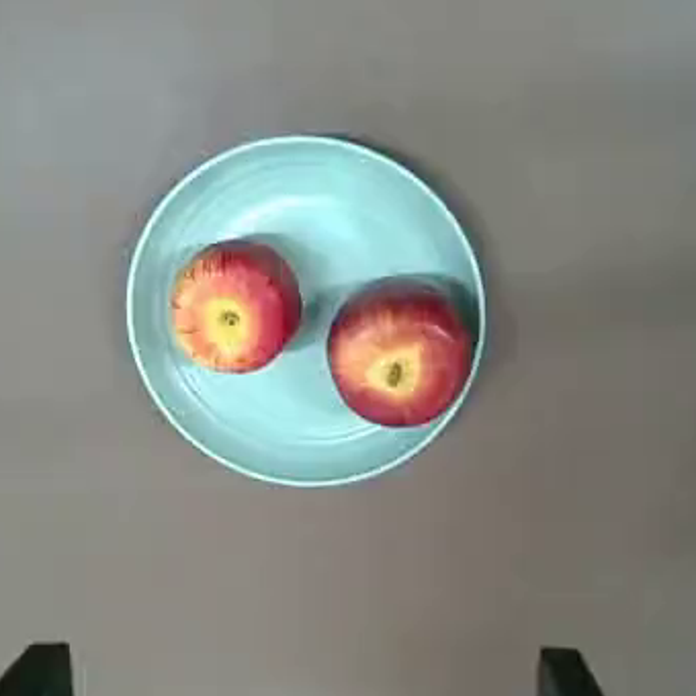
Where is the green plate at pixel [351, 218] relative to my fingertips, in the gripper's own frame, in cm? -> Move the gripper 0.3 centimeters right, 11.5 centimeters up and 30.0 centimeters forward.
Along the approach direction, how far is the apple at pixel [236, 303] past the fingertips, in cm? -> Still 25.3 centimeters.
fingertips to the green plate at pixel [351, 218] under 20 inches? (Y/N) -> Y
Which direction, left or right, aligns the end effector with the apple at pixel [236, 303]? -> The apple at pixel [236, 303]? left.
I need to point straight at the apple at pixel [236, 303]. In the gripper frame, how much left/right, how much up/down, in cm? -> In the gripper's own frame, pointing the fingers straight at the apple at pixel [236, 303] calls for a shift of 5.4 centimeters left and 6.9 centimeters up.
